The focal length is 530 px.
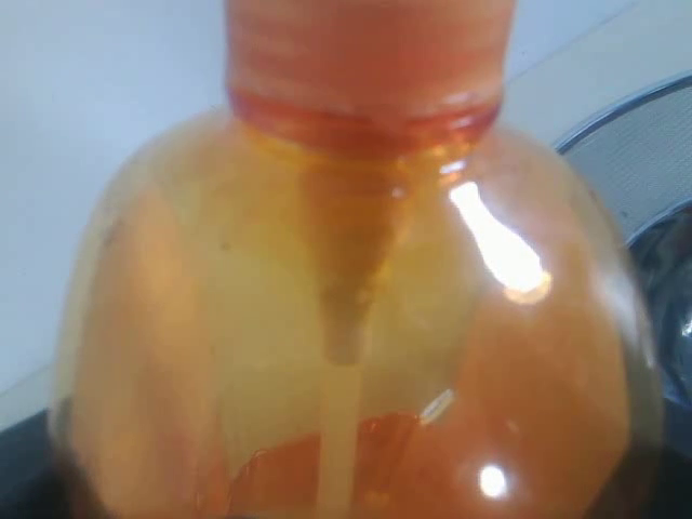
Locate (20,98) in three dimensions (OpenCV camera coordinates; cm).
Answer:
(-19.7, -8.3, 32.7)

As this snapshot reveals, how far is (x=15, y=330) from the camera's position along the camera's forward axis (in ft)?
1.328

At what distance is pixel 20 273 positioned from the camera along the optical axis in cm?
38.7

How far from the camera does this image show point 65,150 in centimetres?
35.4

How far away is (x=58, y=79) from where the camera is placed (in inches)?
12.91

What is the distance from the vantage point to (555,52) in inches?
17.38

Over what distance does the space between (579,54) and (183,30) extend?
304 millimetres

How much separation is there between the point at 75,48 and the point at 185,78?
6.5 cm

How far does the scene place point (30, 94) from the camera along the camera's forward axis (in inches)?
12.89

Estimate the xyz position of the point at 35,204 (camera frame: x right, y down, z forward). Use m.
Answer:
(-0.211, -0.021, 0.367)

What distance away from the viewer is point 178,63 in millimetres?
345

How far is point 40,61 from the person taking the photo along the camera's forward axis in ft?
1.046

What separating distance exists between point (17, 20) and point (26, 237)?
14.9 centimetres

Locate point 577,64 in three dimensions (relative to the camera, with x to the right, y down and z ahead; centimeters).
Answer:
(18.4, -13.5, 42.2)

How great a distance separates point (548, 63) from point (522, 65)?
0.020 metres

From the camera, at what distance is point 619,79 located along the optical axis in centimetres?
38.9

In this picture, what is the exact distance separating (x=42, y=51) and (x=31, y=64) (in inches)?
0.41
